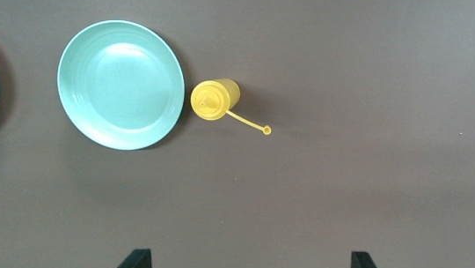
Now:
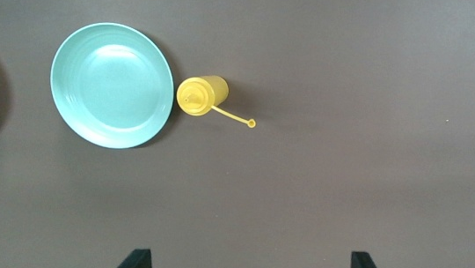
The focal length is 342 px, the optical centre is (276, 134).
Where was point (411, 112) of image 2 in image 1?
[425, 123]
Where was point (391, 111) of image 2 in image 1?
[405, 121]
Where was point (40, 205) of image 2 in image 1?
[41, 205]
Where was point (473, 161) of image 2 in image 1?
out of view
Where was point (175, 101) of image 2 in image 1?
[187, 104]
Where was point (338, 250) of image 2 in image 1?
[345, 261]
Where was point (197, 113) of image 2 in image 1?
[212, 117]
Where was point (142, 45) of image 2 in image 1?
[154, 44]
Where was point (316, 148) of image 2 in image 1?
[327, 156]
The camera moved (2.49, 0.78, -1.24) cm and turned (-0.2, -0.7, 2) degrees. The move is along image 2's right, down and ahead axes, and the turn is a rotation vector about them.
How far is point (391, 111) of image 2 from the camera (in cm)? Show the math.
In image 1: (405, 121)
Lens distortion: small
Corrected for the turn = (405, 121) rotated by (0.2, 0.7, -2) degrees = (409, 115)
Shift in x = 409 − 391 = 18 px
Pixels from centre = 409 − 276 = 133 px
Depth = (focal length × move right − pixels from centre × move ahead) / shift = (342 × 2.49 − 133 × (-1.24)) / 18 = (851.58 − (-164.92)) / 18 = 1016.5 / 18 = 56.5 cm
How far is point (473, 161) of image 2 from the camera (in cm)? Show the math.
In image 1: out of view, so can't triangulate
Depth ≈ 57.4 cm
